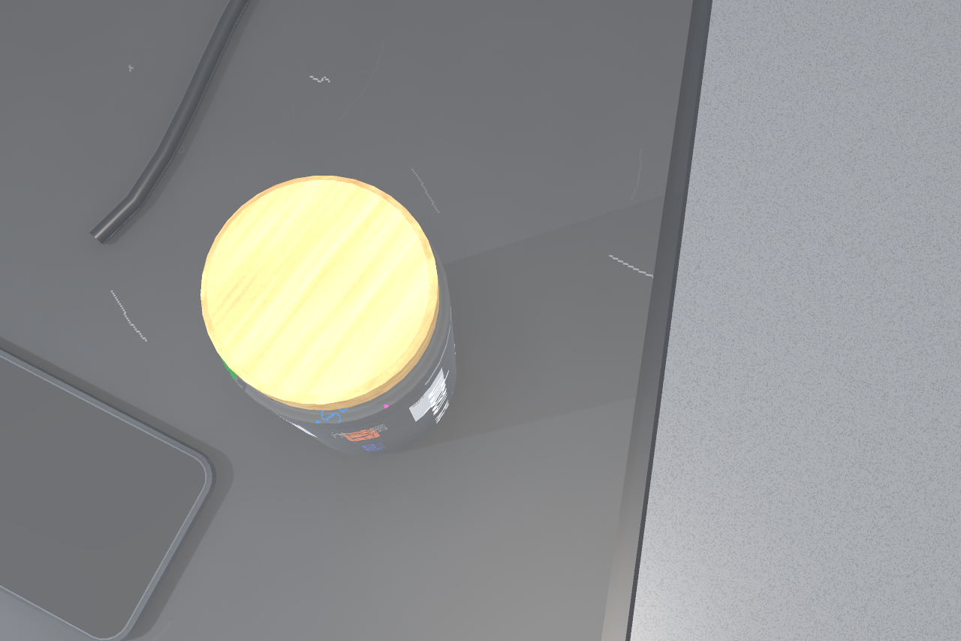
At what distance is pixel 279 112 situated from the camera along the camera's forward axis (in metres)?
0.373

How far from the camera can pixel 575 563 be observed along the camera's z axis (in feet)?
1.099

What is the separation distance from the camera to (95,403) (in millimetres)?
339

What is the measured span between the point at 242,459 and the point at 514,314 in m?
0.113

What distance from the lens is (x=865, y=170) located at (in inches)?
42.21

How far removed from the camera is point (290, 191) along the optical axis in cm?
23.3

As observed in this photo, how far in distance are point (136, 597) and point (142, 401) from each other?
7.0cm

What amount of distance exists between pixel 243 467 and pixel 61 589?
0.236 ft

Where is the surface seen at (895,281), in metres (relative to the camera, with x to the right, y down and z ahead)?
(0.459, -0.044, 1.043)

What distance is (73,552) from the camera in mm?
326

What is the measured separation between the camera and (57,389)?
339 millimetres

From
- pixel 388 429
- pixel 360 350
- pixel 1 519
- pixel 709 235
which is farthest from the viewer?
pixel 709 235

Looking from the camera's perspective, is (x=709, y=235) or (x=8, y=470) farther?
(x=709, y=235)

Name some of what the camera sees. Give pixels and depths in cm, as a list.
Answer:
- jar (333, 313): 22.7 cm

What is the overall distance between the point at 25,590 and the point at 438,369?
0.176m

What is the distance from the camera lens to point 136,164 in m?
0.367

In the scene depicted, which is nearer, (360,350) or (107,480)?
(360,350)

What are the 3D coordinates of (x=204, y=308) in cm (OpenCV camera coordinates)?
(-6.7, -0.3, 22.8)
